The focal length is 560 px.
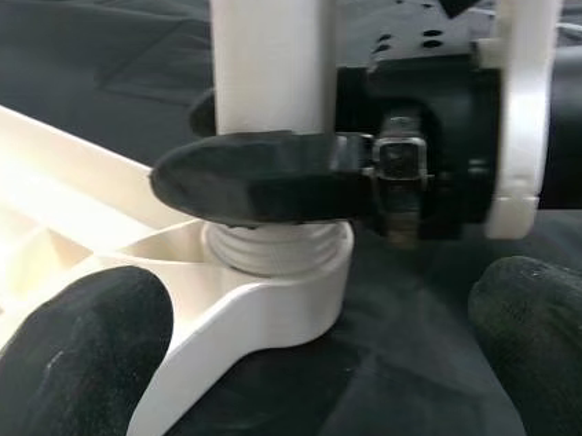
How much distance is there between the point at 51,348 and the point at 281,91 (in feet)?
0.362

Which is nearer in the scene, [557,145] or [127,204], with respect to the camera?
[557,145]

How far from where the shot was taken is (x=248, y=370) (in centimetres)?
18.5

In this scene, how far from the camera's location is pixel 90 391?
0.213 ft

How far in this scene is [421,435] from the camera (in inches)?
6.44

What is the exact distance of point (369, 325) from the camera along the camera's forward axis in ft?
0.665

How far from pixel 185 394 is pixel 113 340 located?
3.60 inches

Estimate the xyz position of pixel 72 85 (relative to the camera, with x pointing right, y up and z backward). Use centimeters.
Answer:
(-13.7, 8.2, -35.0)

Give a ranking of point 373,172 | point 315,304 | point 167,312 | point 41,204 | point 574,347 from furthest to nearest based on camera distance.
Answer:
point 41,204, point 315,304, point 373,172, point 167,312, point 574,347

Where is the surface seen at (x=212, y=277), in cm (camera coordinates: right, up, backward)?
(-2.6, -1.9, -17.9)

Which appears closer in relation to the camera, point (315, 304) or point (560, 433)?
point (560, 433)

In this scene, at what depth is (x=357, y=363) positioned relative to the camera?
0.616ft

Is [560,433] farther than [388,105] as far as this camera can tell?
No

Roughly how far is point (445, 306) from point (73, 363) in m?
0.169

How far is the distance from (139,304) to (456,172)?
9.2cm

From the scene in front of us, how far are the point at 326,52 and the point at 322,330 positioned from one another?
3.61 inches

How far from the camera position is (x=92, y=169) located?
22.7 cm

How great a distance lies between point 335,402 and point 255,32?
113mm

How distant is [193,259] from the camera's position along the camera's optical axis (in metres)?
0.195

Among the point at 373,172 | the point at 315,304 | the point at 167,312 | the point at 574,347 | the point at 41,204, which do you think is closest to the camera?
the point at 574,347

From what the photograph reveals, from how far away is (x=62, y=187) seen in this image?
233mm

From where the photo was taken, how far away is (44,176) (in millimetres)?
239

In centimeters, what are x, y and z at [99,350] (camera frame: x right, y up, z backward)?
(-2.5, -1.7, -7.0)
